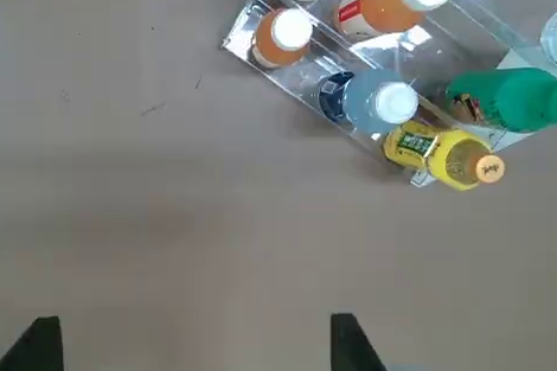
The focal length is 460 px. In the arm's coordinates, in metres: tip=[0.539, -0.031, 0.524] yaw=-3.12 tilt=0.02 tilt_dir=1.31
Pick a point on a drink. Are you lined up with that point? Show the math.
Drink: at (391, 4)
Going straight down, the gripper lands at: (223, 145)
Gap right in the image ≈ 0.150 m
Gap up in the image ≈ 0.150 m
Image right, in the arm's axes = (cos(yaw), sin(yaw)) = (cos(-3.12), sin(-3.12)) = (-1.000, -0.022)
Image up, in the arm's axes = (-sin(yaw), cos(yaw)) = (0.022, -1.000)
Move = gap right × image right + gap up × image up = 0.150 × (-1.000, -0.022) + 0.150 × (0.022, -1.000) = (-0.147, -0.153) m
Goal = tip + move = (0.539, -0.031) + (-0.147, -0.153) = (0.392, -0.184) m
Length of the move = √((-0.147)² + (-0.153)²) = 0.212 m
Lined up (within 0.02 m)? 0.212 ≥ 0.02, so no
